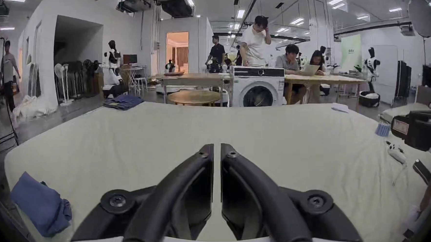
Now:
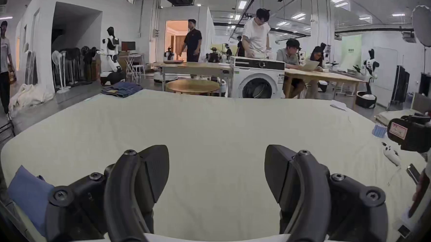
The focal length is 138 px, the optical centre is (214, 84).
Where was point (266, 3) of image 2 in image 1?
[264, 10]
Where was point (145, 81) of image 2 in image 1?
[147, 94]
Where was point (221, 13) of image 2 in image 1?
[220, 23]
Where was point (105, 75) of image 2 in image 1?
[107, 88]
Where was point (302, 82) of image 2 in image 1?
[304, 87]
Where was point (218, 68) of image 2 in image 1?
[219, 78]
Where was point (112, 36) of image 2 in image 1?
[113, 50]
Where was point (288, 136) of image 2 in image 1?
[287, 143]
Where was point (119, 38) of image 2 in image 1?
[120, 51]
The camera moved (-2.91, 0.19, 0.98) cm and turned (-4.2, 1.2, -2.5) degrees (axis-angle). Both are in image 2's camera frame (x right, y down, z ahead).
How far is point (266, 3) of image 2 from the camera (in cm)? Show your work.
Match in image 1: (264, 10)
Lens distortion: too large to triangulate
Estimated depth ≈ 770.7 cm
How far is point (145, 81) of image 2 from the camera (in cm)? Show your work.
Match in image 1: (147, 94)
Lens distortion: too large to triangulate
Estimated depth ≈ 379.4 cm
